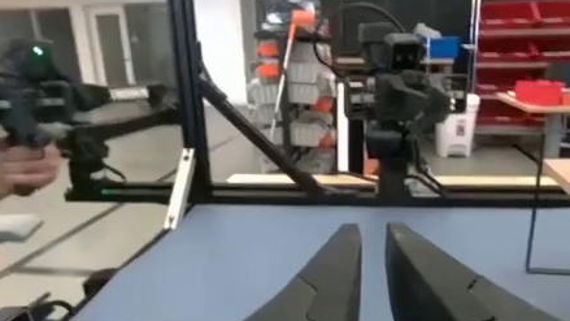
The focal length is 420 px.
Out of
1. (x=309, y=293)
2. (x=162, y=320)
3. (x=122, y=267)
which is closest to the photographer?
(x=309, y=293)

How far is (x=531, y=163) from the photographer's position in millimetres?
3239

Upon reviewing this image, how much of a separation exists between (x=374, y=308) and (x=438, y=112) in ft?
0.878

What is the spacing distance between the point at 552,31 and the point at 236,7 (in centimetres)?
310.9

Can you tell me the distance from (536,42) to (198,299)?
13.346 feet

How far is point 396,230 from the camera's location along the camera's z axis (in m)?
0.097

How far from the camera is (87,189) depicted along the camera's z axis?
831 millimetres

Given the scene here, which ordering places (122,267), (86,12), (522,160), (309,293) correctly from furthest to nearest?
(86,12) → (522,160) → (122,267) → (309,293)

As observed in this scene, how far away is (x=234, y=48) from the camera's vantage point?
4669 millimetres

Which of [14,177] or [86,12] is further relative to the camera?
[86,12]

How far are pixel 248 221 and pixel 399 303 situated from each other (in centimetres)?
62.8

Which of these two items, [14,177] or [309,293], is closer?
[309,293]

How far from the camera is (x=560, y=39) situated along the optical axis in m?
3.518

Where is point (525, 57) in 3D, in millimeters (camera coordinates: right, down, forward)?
(2134, -913, 3529)

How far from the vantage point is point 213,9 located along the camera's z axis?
463.2cm

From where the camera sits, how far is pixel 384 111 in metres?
0.543

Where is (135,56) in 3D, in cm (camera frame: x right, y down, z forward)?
(-154.2, -108.5, 461.3)

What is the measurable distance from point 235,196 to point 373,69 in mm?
350

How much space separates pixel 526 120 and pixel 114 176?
3.638 metres

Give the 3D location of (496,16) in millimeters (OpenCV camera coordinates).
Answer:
(1938, -1322, 3670)

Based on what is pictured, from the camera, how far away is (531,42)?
356.9 centimetres

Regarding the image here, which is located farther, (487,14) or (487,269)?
(487,14)

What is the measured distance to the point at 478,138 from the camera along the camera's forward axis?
12.193ft
